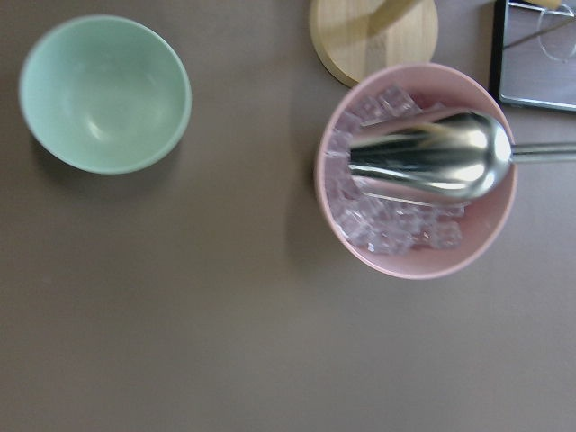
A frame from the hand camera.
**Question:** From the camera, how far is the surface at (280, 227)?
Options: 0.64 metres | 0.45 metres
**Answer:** 0.45 metres

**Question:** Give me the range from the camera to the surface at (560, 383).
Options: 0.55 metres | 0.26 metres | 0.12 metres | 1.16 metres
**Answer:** 0.55 metres

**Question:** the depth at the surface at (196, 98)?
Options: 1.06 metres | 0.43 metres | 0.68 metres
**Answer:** 0.43 metres

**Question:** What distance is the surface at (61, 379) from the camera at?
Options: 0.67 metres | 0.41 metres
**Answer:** 0.41 metres

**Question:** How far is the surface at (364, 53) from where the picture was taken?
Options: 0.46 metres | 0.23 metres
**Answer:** 0.46 metres

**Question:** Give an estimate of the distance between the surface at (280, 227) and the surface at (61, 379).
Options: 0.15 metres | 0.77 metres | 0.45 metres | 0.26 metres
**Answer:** 0.26 metres

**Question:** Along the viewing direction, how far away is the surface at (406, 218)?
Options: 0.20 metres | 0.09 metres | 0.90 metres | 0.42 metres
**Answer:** 0.42 metres

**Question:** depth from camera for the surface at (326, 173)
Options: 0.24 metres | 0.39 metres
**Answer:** 0.39 metres

